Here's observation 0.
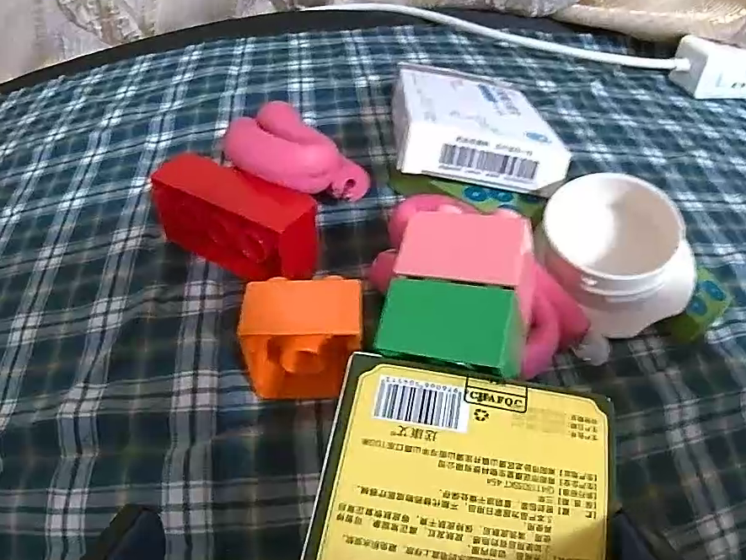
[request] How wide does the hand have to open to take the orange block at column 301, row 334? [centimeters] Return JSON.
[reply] {"answer_cm": 3.2}
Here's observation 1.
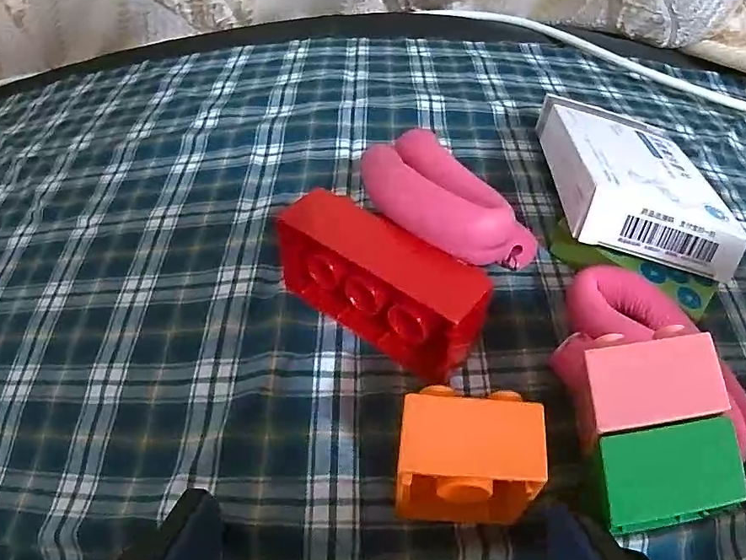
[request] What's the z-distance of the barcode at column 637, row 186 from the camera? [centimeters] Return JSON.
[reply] {"answer_cm": 14.6}
